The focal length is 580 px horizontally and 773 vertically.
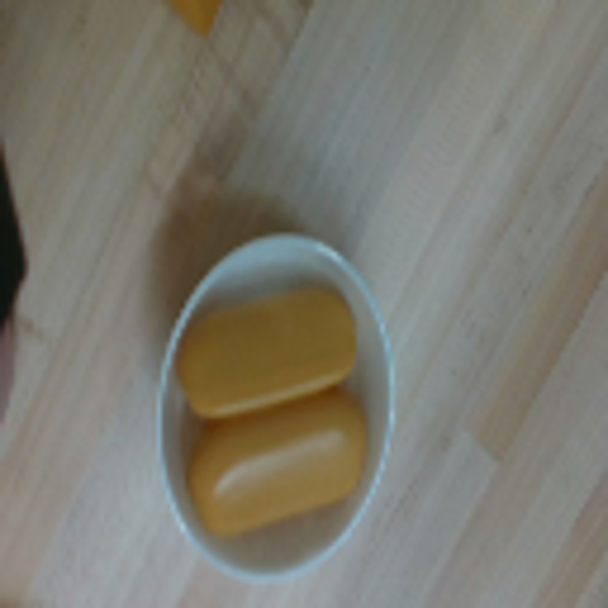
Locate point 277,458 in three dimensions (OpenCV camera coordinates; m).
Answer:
(-0.012, 0.052, 0.259)

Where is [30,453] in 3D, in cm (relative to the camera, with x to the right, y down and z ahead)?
(-13.1, 5.4, 28.4)

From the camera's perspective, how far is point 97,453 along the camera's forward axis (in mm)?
287

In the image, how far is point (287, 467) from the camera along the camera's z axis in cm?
25.9

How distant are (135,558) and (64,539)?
3.5cm

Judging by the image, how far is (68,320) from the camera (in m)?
0.277

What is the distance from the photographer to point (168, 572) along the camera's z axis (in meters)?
0.301

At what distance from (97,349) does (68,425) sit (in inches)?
1.21

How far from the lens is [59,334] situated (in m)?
0.278

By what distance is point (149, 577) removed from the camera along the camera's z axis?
0.301 m

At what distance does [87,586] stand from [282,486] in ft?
0.378

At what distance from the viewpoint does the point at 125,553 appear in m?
0.297

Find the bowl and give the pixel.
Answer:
(216, 510)

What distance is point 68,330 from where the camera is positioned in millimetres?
278

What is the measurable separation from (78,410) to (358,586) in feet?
0.519
